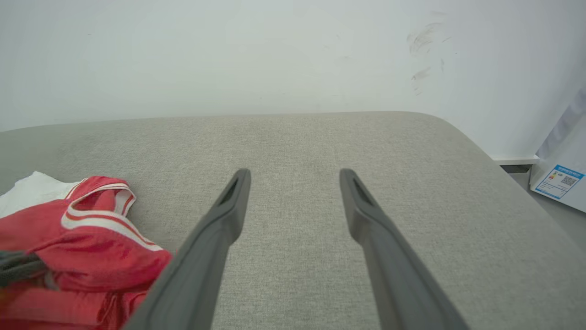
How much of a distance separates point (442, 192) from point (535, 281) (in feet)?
0.39

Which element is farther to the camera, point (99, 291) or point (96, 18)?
point (96, 18)

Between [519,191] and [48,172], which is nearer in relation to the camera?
[519,191]

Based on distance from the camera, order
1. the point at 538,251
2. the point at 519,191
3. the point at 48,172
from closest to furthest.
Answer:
1. the point at 538,251
2. the point at 519,191
3. the point at 48,172

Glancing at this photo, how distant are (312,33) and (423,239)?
19.78 inches

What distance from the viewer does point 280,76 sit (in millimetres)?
594

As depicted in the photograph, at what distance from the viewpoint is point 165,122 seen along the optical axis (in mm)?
453

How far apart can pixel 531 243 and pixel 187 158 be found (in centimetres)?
43.5

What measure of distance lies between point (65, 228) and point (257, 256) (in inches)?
6.19

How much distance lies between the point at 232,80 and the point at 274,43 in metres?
0.15

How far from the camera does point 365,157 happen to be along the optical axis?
1.082ft

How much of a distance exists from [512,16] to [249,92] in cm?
67.3

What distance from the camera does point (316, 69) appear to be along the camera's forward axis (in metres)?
0.58

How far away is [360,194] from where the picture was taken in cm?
9.0

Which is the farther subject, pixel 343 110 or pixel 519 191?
pixel 343 110

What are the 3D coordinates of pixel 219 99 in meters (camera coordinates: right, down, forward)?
(-0.207, -0.179, 0.632)

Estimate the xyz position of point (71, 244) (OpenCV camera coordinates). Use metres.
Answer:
(-0.166, 0.062, 0.160)

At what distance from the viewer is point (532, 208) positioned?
25.9 centimetres

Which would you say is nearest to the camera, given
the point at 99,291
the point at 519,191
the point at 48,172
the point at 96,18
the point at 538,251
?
the point at 99,291

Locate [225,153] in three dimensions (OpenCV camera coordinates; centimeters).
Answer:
(-10.2, -1.4, 34.0)

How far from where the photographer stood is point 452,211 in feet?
0.83

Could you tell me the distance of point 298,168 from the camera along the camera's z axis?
30.9cm

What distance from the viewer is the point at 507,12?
493 mm
